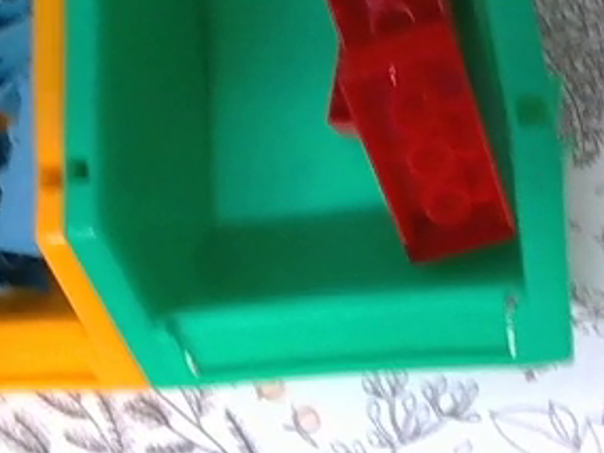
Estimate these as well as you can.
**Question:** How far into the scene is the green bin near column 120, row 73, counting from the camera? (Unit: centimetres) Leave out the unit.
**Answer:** 22.6

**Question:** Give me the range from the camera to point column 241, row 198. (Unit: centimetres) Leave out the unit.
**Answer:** 27.8

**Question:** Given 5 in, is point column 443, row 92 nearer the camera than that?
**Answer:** No

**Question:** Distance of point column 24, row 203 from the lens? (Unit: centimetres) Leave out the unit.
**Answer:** 26.8

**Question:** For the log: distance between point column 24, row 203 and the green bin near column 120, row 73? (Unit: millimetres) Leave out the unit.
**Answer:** 67

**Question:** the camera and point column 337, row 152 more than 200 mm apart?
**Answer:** Yes

